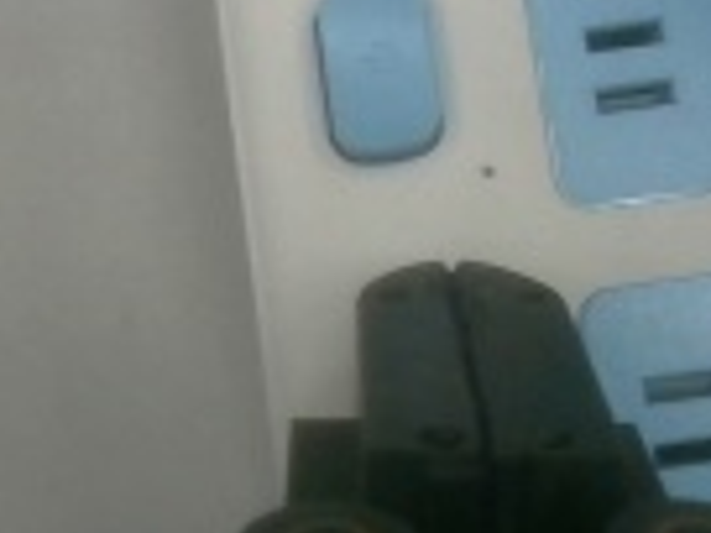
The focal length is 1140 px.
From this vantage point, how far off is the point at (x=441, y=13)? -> 11.6 cm
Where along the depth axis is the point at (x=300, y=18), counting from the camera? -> 11.7 cm
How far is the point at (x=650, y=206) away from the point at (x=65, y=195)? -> 7.3 cm
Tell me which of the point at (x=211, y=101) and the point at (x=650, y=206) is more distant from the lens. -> the point at (x=211, y=101)
